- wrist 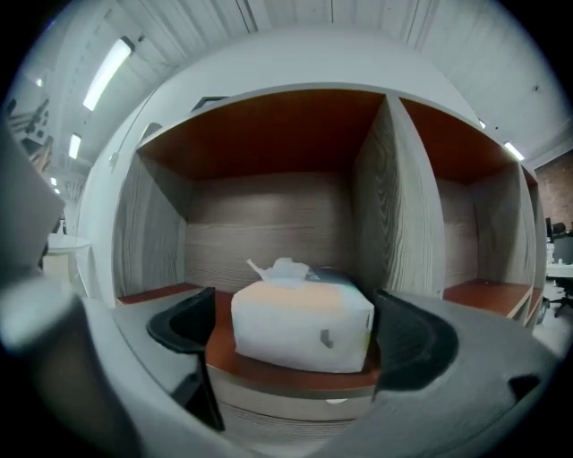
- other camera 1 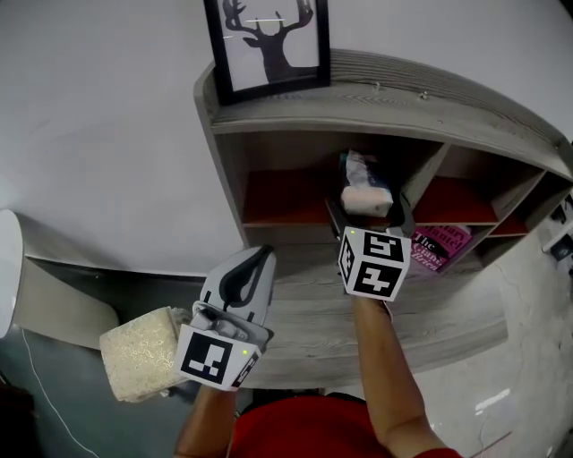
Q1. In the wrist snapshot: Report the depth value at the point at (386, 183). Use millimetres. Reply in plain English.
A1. Roughly 95 millimeters.

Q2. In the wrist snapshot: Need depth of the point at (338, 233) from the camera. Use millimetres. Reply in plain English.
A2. 190 millimeters or so.

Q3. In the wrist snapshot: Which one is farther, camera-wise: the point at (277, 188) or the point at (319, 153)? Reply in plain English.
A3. The point at (277, 188), by depth.

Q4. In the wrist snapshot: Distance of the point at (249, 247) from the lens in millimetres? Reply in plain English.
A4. Depth: 206 millimeters.

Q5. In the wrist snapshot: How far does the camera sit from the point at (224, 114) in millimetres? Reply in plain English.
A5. I'd estimate 101 millimeters.

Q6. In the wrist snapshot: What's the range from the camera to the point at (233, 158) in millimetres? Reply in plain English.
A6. 176 millimeters.

